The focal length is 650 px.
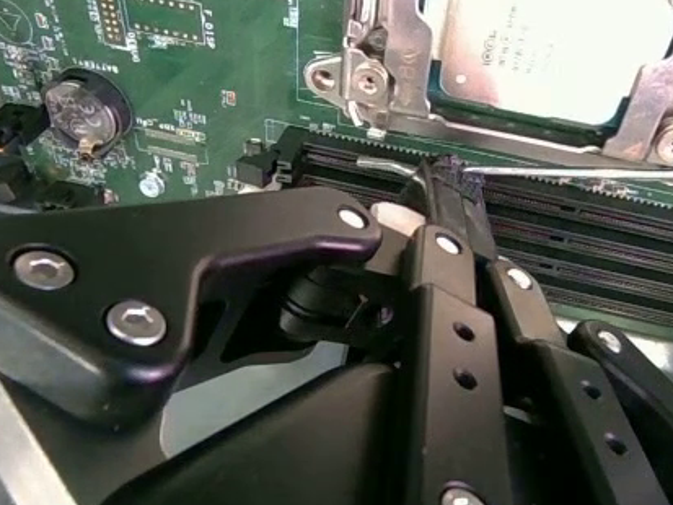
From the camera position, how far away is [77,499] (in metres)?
0.065

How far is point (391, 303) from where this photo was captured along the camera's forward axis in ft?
0.370

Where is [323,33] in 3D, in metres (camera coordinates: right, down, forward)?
(-0.003, -0.050, 0.147)

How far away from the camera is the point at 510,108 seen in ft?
0.449

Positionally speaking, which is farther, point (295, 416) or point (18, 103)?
point (18, 103)

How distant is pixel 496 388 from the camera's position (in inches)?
3.31

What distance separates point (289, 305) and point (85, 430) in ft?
0.147

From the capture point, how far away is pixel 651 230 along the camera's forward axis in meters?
0.155

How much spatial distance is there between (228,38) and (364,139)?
1.59 inches

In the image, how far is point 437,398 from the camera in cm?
7.7

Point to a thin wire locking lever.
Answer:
(590,173)

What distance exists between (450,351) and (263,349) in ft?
0.123

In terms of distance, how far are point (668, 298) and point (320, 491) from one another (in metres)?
0.136

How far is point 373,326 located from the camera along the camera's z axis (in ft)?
0.375

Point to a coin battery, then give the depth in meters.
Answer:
[87,108], 0.176 meters

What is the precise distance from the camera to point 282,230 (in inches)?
4.03

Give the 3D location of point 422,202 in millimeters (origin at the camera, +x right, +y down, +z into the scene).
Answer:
(19, -11, 137)

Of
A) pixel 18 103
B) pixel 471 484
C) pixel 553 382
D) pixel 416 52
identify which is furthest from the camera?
pixel 18 103

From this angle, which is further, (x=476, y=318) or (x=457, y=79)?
(x=457, y=79)

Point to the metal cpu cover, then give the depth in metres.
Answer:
(390,7), 0.131 metres
